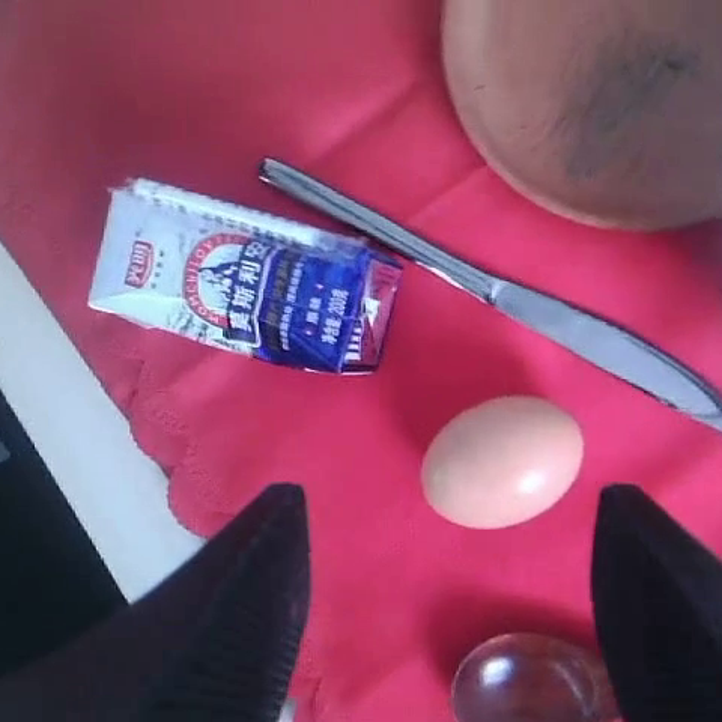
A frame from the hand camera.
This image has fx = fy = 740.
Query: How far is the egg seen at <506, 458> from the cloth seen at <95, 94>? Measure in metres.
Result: 0.243
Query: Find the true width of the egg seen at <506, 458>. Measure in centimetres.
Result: 4.1
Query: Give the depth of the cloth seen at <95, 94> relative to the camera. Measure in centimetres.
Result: 32.9
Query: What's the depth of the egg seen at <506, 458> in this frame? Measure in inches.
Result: 9.6
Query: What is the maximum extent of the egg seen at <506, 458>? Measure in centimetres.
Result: 5.8
